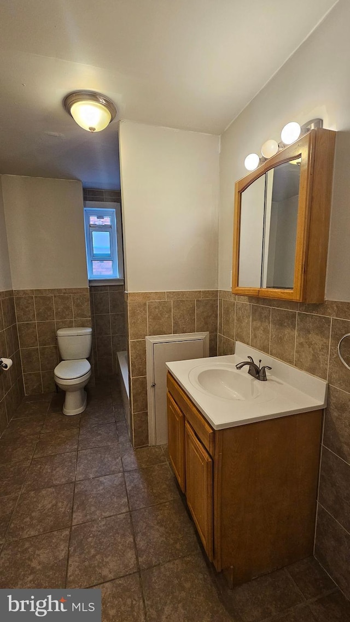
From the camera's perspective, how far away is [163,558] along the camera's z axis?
120 centimetres

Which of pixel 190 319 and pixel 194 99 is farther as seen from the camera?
pixel 190 319

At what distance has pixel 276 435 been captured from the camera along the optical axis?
41.3 inches

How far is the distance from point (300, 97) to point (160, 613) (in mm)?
2297

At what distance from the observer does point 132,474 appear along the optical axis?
172 centimetres

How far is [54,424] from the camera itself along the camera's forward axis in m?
2.32

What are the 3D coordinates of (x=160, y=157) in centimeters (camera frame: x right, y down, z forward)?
(-10, -108, 175)

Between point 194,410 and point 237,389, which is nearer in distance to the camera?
point 194,410

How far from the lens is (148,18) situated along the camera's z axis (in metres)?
1.00

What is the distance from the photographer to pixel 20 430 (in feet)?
7.32

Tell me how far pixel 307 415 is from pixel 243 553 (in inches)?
26.2

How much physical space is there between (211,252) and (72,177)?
185 cm

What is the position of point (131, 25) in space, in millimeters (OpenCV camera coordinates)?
(-180, -1180, 1026)

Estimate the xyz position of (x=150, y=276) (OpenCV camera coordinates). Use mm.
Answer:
(-180, -256, 1834)

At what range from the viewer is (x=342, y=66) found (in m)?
0.95

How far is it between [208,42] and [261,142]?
52 centimetres

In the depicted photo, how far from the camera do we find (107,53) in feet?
3.81

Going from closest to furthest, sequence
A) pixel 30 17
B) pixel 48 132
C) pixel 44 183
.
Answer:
pixel 30 17 < pixel 48 132 < pixel 44 183

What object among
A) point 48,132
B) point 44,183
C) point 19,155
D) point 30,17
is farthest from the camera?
point 44,183

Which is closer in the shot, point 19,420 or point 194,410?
point 194,410

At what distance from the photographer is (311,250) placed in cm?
103

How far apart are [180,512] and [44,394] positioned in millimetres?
2127

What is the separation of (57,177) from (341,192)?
271 cm
